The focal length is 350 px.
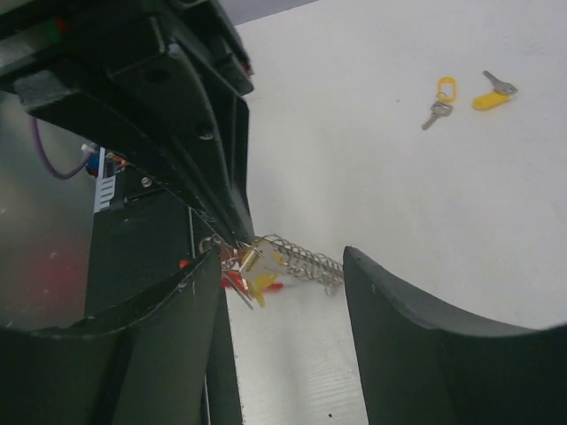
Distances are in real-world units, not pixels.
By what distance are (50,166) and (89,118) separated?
50.3 cm

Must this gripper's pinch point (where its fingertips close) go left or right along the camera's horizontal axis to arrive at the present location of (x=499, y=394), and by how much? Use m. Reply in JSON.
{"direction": "right", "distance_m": 0.031}

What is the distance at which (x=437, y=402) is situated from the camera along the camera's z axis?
0.06m

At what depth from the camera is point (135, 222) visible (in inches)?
17.32

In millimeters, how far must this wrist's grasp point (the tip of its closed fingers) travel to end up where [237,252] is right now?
51

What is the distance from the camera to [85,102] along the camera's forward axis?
0.370 ft

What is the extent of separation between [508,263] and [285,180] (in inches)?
10.16

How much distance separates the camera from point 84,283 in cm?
41.1

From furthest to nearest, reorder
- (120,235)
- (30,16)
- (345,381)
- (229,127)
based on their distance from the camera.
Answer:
1. (120,235)
2. (345,381)
3. (229,127)
4. (30,16)

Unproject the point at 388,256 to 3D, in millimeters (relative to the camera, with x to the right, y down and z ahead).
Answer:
(109, 41, 363)

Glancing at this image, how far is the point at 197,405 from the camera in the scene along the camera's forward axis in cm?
11.0

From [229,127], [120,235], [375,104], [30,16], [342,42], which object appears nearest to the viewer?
[30,16]

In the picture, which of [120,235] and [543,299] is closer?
[543,299]

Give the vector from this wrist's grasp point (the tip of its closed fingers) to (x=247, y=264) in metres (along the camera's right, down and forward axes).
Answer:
(-0.019, 0.009, 0.045)

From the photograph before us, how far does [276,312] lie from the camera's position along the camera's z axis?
356mm

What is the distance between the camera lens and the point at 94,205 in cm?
47.0

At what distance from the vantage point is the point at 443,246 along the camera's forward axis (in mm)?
358

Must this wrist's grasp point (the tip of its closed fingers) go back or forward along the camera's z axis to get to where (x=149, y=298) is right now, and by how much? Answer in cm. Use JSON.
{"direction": "back", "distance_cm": 5.9}

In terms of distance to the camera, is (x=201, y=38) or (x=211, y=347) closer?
(x=201, y=38)

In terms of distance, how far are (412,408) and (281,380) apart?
275mm

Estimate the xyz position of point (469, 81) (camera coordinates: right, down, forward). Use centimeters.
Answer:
(25.1, -18.4, 46.3)

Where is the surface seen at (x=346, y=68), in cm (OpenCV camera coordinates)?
(9.4, -22.4, 51.9)

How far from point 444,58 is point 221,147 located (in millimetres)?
471

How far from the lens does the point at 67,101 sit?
0.11 meters

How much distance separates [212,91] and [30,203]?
0.48 m

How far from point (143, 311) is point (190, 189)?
0.09 metres

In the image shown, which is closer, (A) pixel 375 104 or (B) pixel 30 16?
(B) pixel 30 16
